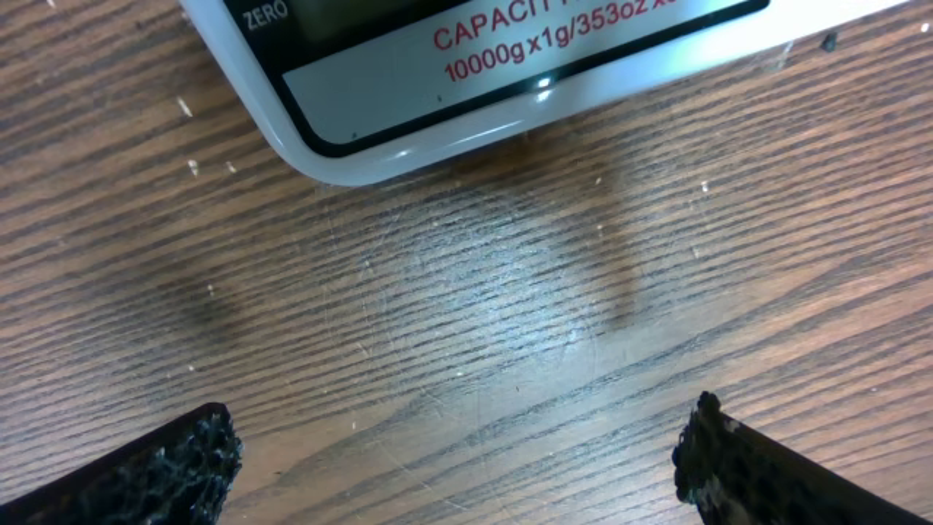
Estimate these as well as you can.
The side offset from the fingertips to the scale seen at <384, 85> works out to 1 centimeter left.
